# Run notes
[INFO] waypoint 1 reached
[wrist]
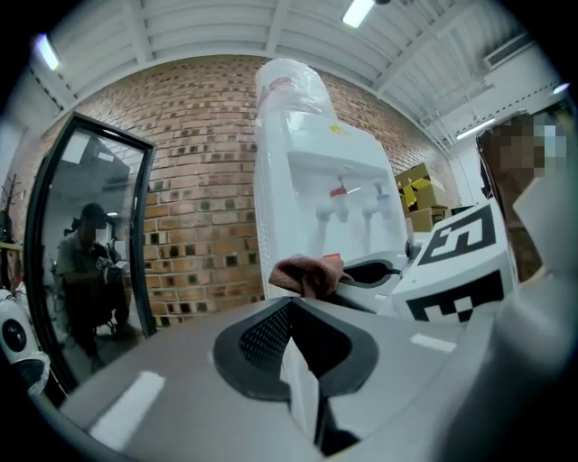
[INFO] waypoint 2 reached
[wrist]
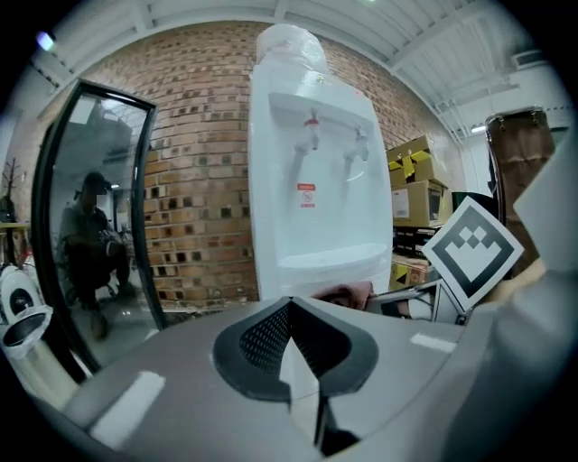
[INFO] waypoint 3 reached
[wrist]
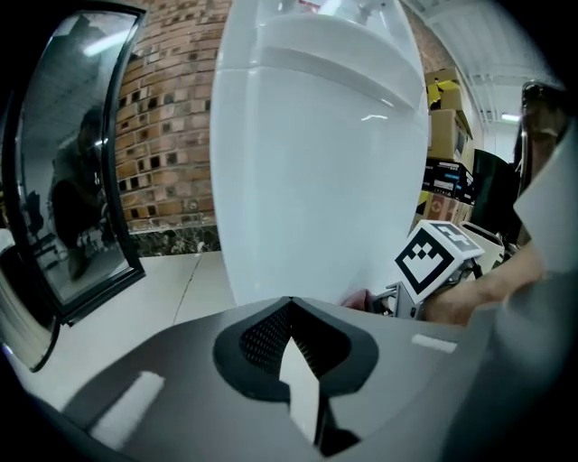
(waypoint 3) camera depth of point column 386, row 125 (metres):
0.11
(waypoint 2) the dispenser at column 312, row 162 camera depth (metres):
0.23
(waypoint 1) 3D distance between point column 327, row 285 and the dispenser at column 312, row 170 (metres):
0.19
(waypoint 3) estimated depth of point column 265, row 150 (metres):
0.10
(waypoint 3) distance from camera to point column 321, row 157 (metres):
0.11
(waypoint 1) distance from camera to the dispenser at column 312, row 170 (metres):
0.23
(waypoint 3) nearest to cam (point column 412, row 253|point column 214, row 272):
point column 412, row 253
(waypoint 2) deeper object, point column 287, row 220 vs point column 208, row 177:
point column 208, row 177
